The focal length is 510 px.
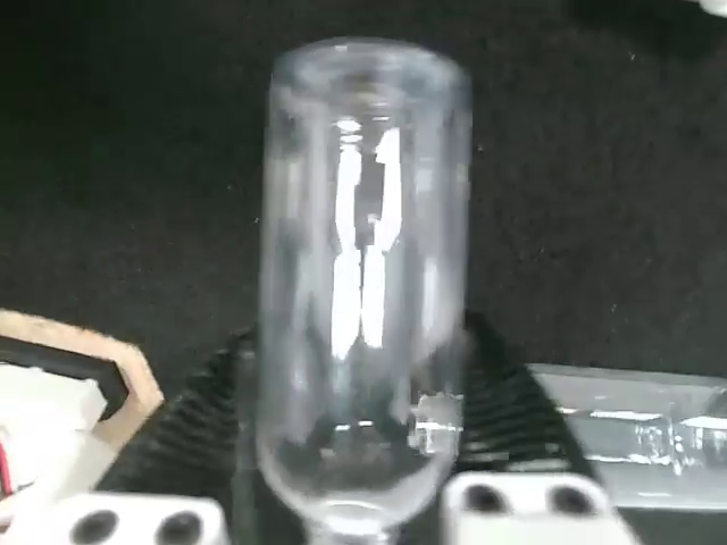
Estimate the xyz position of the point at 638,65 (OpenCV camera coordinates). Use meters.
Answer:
(0.075, -0.053, 0.137)

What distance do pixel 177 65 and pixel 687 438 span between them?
191 millimetres

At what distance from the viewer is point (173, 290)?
14.7 centimetres

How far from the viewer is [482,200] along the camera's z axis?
0.15 metres

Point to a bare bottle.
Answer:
[364,204]

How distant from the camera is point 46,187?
134mm

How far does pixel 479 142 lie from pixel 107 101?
96 millimetres

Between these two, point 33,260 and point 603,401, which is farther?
point 603,401

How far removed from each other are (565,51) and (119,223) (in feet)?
0.41

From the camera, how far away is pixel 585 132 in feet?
0.47

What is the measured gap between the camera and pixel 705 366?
17.8 cm

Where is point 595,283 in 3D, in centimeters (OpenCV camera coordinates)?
(7.5, 0.5, 16.1)

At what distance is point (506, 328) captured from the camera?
0.16 m

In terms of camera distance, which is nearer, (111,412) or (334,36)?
(334,36)

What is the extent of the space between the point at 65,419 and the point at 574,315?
15.8 cm

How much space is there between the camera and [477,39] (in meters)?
0.13

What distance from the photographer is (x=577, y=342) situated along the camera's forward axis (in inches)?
6.64
